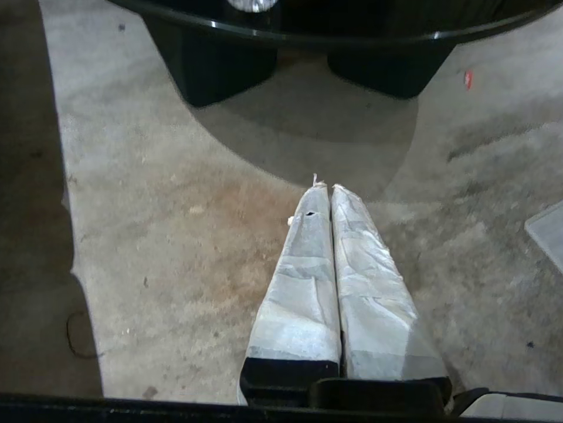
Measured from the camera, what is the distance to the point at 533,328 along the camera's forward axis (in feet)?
2.232

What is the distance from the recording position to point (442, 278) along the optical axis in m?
0.719

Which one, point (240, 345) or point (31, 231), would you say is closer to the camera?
point (240, 345)

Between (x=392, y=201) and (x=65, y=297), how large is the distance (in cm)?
65.3

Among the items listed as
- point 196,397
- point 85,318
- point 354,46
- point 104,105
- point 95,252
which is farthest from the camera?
point 104,105

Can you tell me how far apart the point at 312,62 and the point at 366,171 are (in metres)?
0.344

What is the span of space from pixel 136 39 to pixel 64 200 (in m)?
0.483

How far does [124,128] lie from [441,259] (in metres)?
0.735

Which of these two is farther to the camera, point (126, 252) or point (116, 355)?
point (126, 252)

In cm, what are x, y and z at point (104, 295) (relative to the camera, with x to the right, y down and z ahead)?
(-31.9, 15.1, 68.9)

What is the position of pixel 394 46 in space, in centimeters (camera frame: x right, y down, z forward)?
(12.0, -17.4, 39.9)

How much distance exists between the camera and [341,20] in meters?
0.404

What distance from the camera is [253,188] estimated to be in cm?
79.9

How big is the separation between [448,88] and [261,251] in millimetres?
642

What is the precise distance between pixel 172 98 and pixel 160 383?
2.029ft

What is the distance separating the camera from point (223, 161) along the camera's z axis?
82.8 cm

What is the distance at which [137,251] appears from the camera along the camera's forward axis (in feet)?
2.389

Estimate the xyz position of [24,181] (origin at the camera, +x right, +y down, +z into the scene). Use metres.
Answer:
(-0.526, -0.061, 0.789)

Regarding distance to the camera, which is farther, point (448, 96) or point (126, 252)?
point (448, 96)

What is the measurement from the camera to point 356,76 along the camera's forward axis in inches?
36.33

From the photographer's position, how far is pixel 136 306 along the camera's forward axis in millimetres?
681

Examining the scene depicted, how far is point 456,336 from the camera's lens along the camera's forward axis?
2.200 ft

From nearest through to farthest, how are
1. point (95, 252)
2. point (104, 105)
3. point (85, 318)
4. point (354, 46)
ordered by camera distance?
point (354, 46) < point (85, 318) < point (95, 252) < point (104, 105)
